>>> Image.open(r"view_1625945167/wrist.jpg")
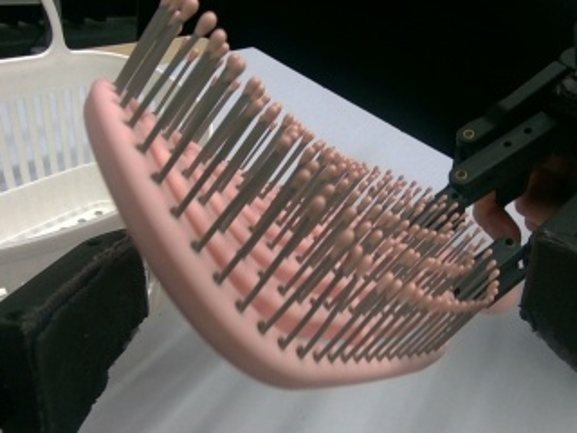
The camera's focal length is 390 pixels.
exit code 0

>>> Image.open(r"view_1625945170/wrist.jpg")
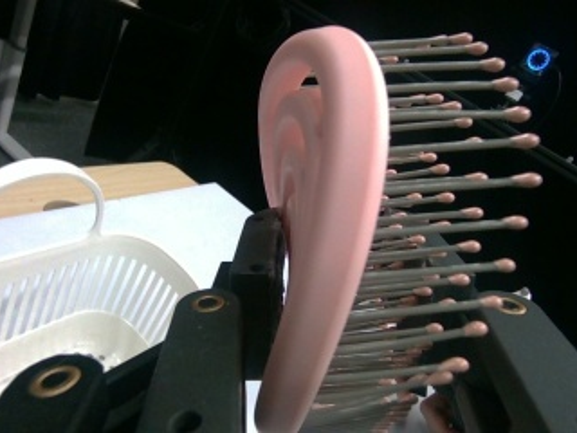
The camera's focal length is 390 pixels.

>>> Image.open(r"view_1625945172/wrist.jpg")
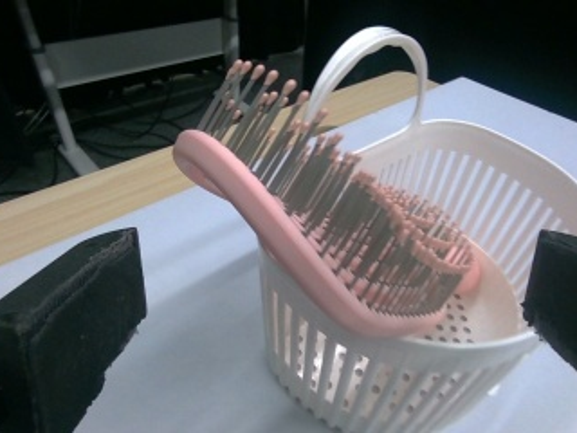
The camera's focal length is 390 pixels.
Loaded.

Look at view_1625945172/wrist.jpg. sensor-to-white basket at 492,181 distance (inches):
8.9
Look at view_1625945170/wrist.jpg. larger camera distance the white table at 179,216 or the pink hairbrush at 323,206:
white table
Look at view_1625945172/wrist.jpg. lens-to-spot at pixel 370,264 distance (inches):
4.2
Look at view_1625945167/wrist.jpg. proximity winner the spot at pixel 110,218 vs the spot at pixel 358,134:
spot at pixel 110,218
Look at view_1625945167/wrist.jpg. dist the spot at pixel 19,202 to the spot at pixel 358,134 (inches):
13.4
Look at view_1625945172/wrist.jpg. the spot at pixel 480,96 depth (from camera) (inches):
19.7
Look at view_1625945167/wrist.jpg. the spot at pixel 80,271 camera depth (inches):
2.7
